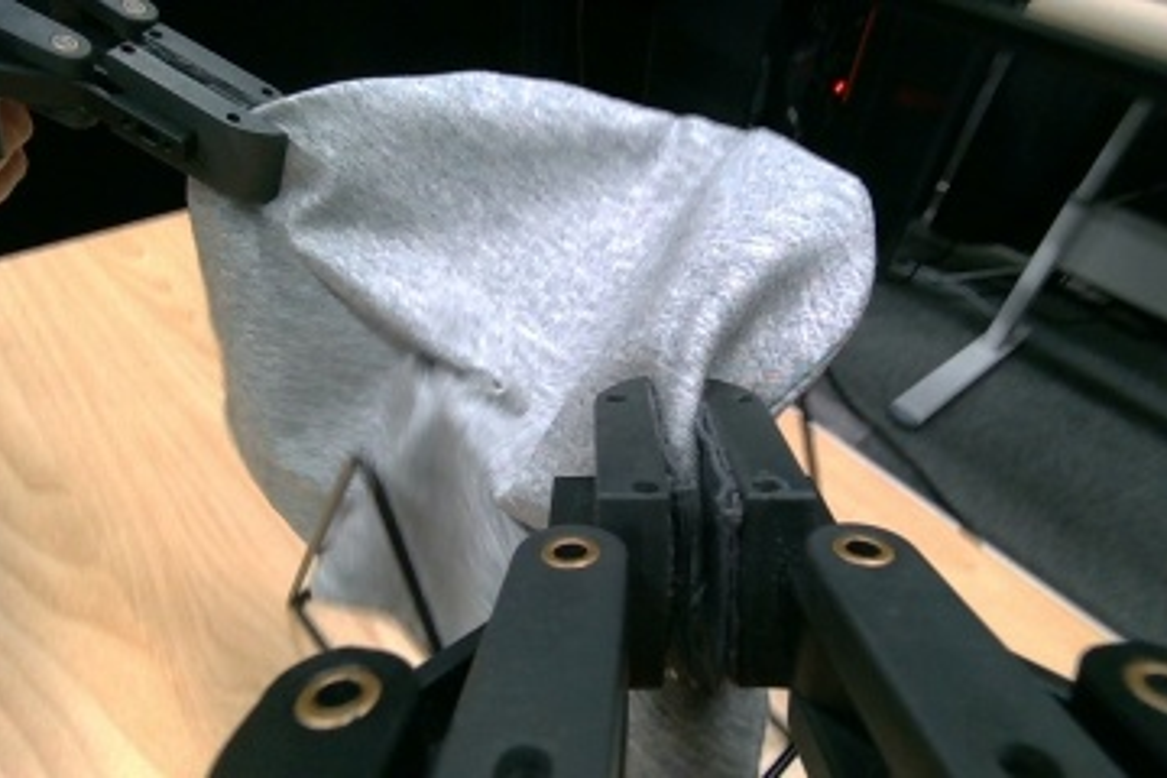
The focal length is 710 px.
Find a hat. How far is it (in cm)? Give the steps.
Pixel: (546, 264)
Endpoints: (242, 452), (722, 127)
Size in the image = √((722 - 242)² + (452 - 127)²) = 580 px
Physical size ≈ 16.2 cm
Distance = focal length · physical size / size in the image = 710 · 16.2 / 580 = 19.8 cm
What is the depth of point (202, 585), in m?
0.312
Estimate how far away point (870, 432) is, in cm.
135.9
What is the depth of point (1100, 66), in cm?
76.2
